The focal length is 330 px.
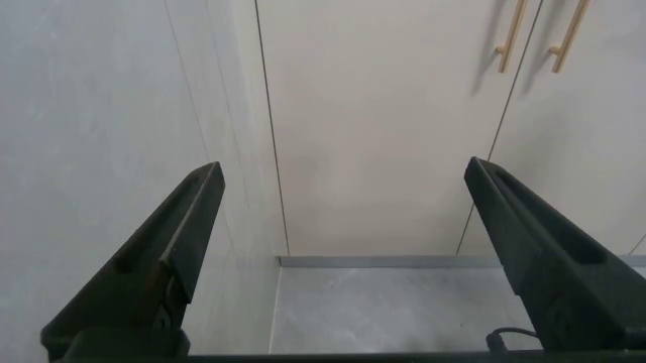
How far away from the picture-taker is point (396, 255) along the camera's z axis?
793 millimetres

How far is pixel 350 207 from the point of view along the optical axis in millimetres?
688

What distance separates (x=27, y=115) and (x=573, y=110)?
713 millimetres

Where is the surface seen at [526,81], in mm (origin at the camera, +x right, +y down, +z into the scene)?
(332, -171, 527)

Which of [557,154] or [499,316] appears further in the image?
[499,316]

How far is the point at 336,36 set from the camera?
47.4 cm

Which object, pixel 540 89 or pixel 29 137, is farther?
pixel 540 89

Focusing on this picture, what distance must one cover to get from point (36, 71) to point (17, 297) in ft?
0.337

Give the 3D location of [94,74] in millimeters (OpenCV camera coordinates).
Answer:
(-131, -65, 188)

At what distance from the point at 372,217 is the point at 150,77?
53.9 centimetres

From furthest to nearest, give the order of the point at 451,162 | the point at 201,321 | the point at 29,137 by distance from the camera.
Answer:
the point at 451,162, the point at 201,321, the point at 29,137

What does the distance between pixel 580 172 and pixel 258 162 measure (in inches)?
25.07

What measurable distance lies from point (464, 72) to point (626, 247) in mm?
684

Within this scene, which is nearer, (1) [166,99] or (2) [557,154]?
(1) [166,99]

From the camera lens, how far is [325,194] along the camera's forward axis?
0.664 metres

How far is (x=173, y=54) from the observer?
280 mm

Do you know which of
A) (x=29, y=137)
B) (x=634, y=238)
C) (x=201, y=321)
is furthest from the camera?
(x=634, y=238)

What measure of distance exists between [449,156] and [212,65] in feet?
1.443

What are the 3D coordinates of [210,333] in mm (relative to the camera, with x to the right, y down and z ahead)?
(-123, 163, 363)

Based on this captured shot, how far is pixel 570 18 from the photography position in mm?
478

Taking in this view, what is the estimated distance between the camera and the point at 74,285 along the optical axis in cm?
17.3

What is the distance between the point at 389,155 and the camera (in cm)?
60.6

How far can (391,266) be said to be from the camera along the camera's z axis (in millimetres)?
893
